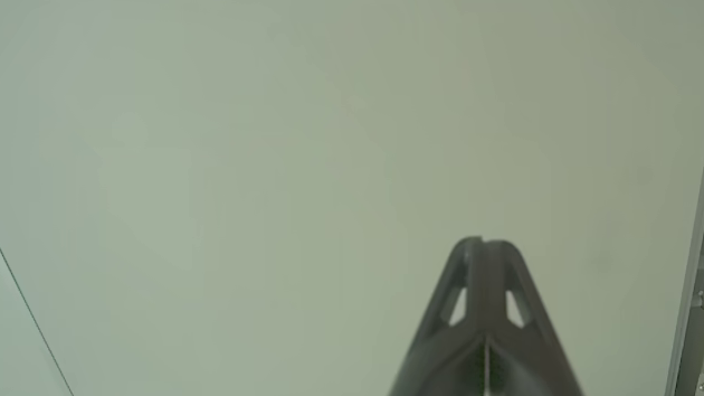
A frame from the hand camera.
How far back from the lens is point (206, 22) in cm?
Answer:
About 82.0 cm.
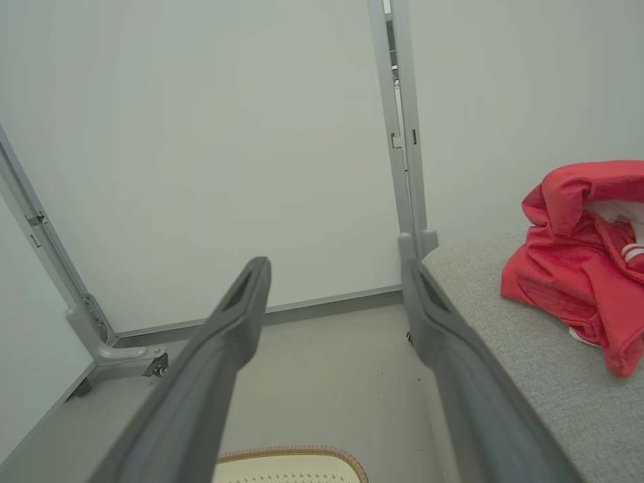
How far back from the lens is point (108, 207) in cm?
Answer:
About 88.5 cm.
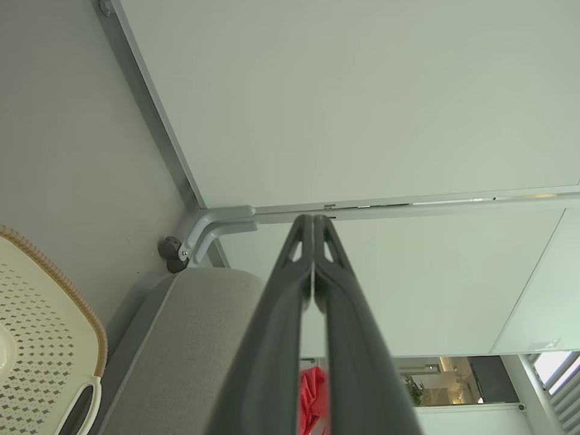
How far back from the lens is point (351, 135) in cm?
Answer:
About 76.3 cm.
